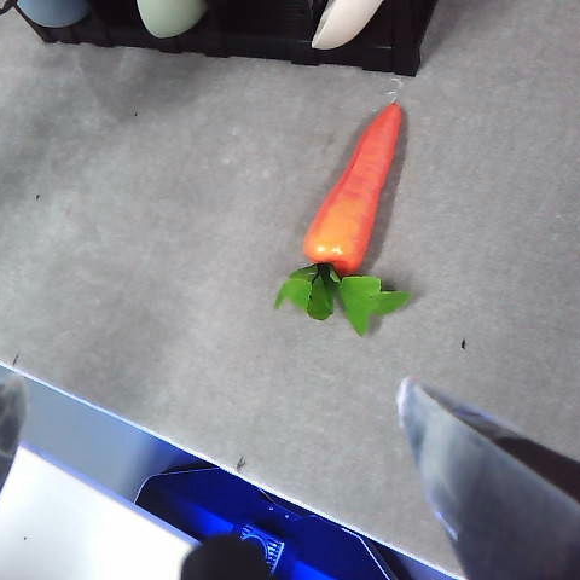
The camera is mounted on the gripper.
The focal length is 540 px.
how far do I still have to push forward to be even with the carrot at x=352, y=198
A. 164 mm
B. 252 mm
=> B.
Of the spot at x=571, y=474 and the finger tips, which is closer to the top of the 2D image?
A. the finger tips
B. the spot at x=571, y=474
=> A.
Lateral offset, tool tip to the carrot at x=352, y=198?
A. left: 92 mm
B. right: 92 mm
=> B.
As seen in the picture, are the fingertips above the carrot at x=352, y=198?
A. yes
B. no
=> B.
